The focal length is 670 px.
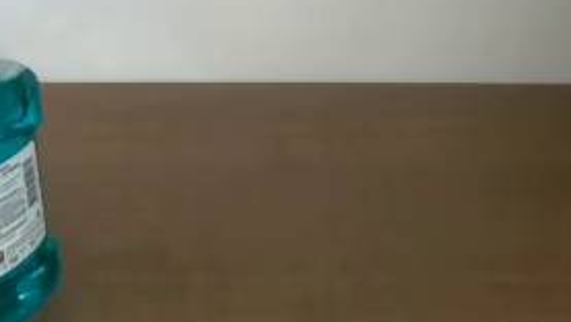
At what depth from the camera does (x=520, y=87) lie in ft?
2.190

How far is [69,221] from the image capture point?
42.1 centimetres

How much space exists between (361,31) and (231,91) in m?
0.131

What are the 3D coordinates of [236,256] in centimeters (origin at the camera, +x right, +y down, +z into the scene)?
(-3.1, 5.8, 40.3)

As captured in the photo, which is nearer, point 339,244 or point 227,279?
point 227,279

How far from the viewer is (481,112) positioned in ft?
2.013

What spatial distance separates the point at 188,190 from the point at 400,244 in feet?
0.482

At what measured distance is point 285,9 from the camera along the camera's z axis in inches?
23.81

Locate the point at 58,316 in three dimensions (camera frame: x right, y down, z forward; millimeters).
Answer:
(-121, 83, 345)

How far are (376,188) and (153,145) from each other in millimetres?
173

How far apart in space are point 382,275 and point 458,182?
0.430 ft

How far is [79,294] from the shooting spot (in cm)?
36.2

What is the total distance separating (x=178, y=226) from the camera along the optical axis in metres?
0.426

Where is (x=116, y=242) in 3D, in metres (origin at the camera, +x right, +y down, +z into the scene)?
(-0.105, 0.050, 0.405)

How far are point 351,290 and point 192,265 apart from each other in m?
0.093

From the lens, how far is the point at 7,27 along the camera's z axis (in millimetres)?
576

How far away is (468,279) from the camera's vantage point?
40.5cm

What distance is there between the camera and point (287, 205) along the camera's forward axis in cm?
45.8

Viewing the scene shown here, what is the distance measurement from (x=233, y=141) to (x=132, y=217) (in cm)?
12.9
